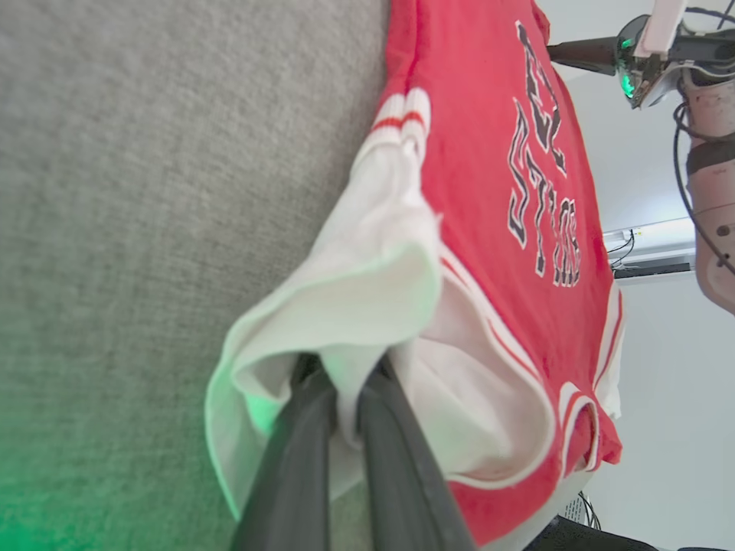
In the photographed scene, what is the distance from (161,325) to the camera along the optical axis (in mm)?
66

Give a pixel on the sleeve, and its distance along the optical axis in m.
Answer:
[338,376], 0.075 m

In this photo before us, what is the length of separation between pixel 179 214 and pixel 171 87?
23mm

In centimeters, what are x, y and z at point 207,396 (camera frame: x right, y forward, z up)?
(-3.1, 7.1, -2.4)

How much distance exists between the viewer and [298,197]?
0.09m

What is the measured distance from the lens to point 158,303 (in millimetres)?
65

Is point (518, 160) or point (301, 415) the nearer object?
point (301, 415)

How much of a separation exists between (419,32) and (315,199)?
70 millimetres

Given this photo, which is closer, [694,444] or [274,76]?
[274,76]

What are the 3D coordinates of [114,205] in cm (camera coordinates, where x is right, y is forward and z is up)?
(-4.2, 6.0, 1.2)

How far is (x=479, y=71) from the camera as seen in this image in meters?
0.16

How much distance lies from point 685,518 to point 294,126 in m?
1.61

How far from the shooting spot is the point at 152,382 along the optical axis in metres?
0.07

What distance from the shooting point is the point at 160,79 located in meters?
0.07

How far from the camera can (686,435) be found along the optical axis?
1175 millimetres

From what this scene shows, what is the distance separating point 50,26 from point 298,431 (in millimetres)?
76

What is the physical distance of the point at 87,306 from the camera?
5.7 centimetres
